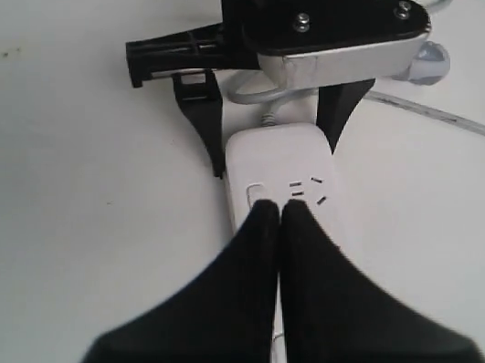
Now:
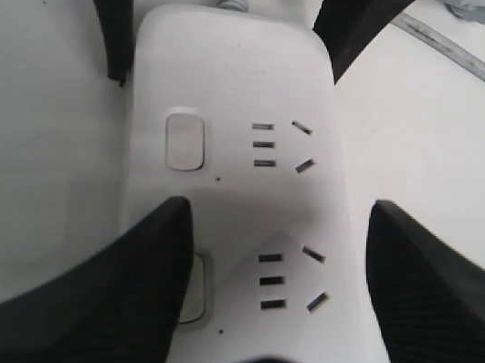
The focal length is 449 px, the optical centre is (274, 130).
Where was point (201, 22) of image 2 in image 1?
[254, 137]
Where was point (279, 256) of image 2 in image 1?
hidden
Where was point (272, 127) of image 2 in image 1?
[300, 183]
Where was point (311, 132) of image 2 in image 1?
[322, 181]
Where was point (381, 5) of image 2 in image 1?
[341, 110]
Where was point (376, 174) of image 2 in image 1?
[374, 196]
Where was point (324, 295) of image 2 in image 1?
hidden
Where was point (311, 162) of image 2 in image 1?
[325, 198]
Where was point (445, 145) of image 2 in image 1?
[417, 169]
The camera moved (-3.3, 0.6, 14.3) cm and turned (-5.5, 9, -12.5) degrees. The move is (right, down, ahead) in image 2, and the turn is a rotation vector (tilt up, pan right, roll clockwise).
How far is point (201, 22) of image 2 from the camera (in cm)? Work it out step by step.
Same point in image 1: (254, 137)
Lens distortion: small
Corrected for the turn = (254, 137) rotated by (5.5, -9, 12.5) degrees = (186, 81)
Parallax in y = 81 - 22 = 59 px
Pixels from centre = 81 - 130 = -49 px
Depth = (focal length * move down - pixels from centre * move ahead) / parallax = (449 * 0.6 - (-49) * 14.3) / 59 = (269.4 - (-700.7)) / 59 = 970.1 / 59 = 16.4 cm
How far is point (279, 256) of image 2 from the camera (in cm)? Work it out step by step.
Same point in image 1: hidden, so can't triangulate
Depth by eye ≈ 14.1 cm
